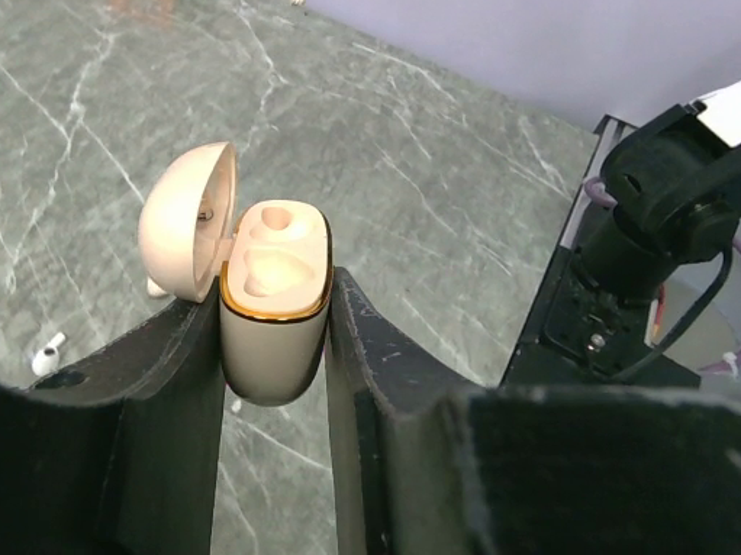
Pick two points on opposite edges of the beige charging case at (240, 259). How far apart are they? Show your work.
True size ≈ 4.7 cm
Edges: (165, 172), (320, 351)
Size in the image = sqrt((320 - 165)^2 + (351 - 172)^2) = 237 px
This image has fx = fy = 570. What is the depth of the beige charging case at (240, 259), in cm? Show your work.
Distance = focal length * true size / size in the image = 570 * 4.7 / 237 = 11.3 cm
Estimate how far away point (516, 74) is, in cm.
71.2
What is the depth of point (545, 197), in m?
0.548
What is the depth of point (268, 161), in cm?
51.7
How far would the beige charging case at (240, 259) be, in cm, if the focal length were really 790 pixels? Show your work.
Distance = focal length * true size / size in the image = 790 * 4.7 / 237 = 15.7 cm
